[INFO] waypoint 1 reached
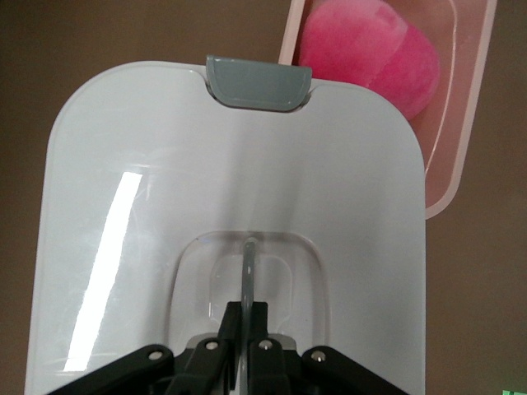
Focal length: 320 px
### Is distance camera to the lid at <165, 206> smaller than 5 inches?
no

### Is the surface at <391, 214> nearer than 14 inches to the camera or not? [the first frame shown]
yes

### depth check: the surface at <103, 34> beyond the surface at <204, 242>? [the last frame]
yes

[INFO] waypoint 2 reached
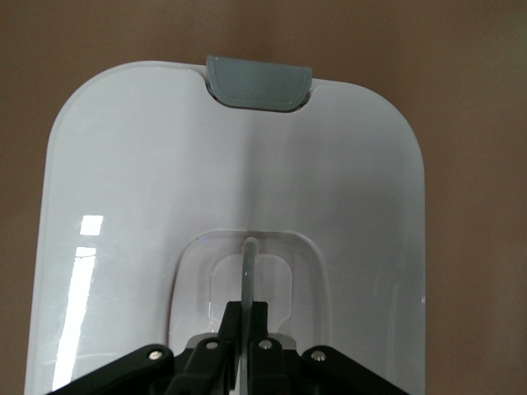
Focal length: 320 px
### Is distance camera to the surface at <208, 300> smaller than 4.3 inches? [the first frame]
no

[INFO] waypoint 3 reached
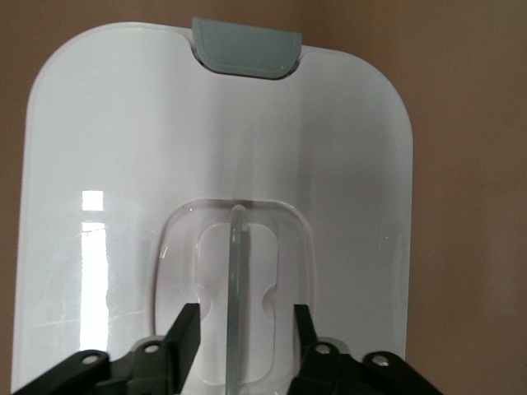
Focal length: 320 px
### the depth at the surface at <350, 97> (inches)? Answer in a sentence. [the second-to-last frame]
It's 8.9 inches away.

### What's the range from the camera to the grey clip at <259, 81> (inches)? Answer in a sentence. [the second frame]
Its depth is about 8.2 inches.

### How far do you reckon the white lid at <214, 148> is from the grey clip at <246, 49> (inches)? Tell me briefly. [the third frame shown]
About 2.5 inches.

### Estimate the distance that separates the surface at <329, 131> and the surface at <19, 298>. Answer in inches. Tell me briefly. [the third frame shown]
approx 8.0 inches

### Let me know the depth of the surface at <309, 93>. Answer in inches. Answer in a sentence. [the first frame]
The camera is 7.6 inches from the surface at <309, 93>.

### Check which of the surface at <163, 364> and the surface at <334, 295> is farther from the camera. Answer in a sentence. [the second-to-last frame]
The surface at <334, 295> is further.

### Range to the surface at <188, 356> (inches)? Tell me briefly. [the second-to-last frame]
4.7 inches.

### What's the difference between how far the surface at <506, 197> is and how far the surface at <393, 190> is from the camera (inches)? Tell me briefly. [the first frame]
13.1 inches more distance.

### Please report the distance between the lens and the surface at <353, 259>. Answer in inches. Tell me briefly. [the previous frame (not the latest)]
Roughly 8.6 inches from the viewpoint.

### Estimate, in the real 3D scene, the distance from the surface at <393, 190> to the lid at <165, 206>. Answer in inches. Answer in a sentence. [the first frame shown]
It comes to 5.4 inches.

